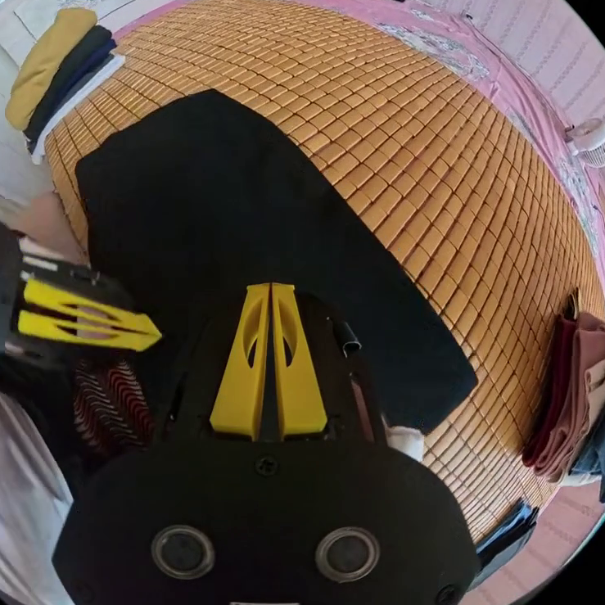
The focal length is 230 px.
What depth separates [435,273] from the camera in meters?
0.24

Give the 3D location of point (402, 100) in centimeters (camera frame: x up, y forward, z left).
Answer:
(32.5, 27.3, -18.2)

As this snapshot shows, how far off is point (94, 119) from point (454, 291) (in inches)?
25.66

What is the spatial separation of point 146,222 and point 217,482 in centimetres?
26.2

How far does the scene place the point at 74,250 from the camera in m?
0.24

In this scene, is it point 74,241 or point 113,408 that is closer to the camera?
point 74,241

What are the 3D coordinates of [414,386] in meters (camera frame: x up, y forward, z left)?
(-0.087, 0.220, -0.119)

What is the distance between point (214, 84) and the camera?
24.3cm

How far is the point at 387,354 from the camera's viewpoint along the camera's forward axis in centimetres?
21.9

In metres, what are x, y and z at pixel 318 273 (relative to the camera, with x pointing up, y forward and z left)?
(0.027, 0.221, -0.016)

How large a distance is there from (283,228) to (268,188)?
0.05 m

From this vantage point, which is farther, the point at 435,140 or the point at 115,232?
the point at 435,140

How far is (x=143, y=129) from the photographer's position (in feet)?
0.72

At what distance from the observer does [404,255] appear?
0.24 m

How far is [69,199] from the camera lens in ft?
0.70

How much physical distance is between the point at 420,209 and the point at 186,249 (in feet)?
0.91

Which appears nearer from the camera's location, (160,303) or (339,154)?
(160,303)

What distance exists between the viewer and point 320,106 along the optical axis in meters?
0.26

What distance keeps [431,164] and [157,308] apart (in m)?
0.39

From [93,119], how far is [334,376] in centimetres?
55.8

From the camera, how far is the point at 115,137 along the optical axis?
0.22 metres
